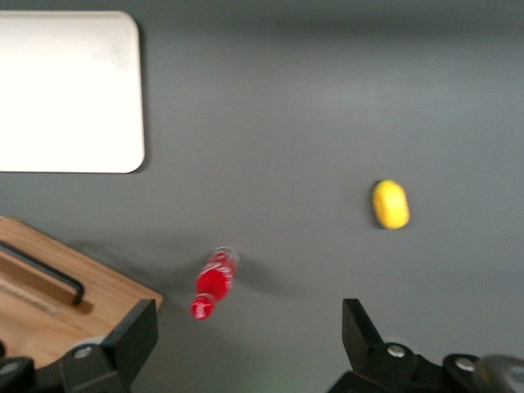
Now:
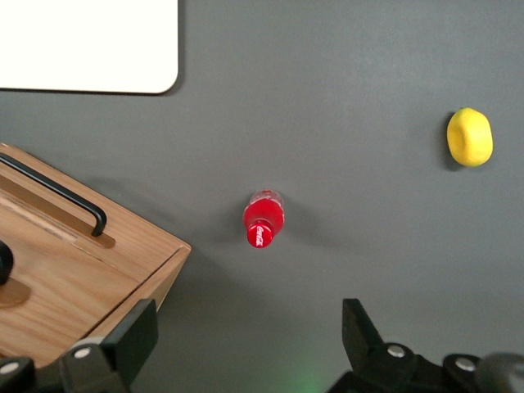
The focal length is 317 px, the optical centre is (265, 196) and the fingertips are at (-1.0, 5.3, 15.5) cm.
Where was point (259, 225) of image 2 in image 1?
[201, 301]
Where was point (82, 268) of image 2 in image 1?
[63, 340]
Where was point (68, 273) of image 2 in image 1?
[51, 346]
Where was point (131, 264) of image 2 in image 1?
[105, 327]
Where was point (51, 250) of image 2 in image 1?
[38, 326]
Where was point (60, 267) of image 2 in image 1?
[45, 342]
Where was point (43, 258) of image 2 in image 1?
[31, 335]
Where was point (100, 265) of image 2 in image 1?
[78, 334]
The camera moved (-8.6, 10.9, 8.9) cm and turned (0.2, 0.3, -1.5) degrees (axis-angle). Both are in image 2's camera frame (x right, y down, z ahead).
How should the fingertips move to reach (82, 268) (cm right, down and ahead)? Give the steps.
Same point in image 1: (63, 340)
Lens distortion: small
Without the rotation = (63, 340) rotated by (-0.2, -0.3, 1.5) degrees = (57, 336)
Disparity in y = 336 - 268 = 68 px
Pixels from centre = 336 - 196 = 140 px
Depth = (focal length * move down - pixels from centre * move ahead) / disparity = (317 * 10.9 - 140 * 8.9) / 68 = (3455.3 - 1246) / 68 = 2209.3 / 68 = 32.5 cm
Right of the camera: about -19.1 cm
Down from the camera: about 7.5 cm
From the fingertips = (right, down, depth) - fingertips = (-19.1, 7.5, 32.5) - (-1.0, 5.3, 15.5) = (-18.1, 2.2, 17.0) cm
Between the fingers? no
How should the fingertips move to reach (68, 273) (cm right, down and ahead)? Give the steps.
Same point in image 1: (51, 346)
Lens distortion: small
Without the rotation = (51, 346) rotated by (-0.2, -0.3, 1.5) degrees = (44, 342)
Disparity in y = 342 - 273 = 69 px
Pixels from centre = 342 - 196 = 146 px
Depth = (focal length * move down - pixels from centre * move ahead) / disparity = (317 * 10.9 - 146 * 8.9) / 69 = (3455.3 - 1299.4) / 69 = 2155.9 / 69 = 31.2 cm
Right of the camera: about -19.7 cm
Down from the camera: about 7.6 cm
From the fingertips = (right, down, depth) - fingertips = (-19.7, 7.6, 31.2) - (-1.0, 5.3, 15.5) = (-18.7, 2.3, 15.7) cm
Between the fingers? no
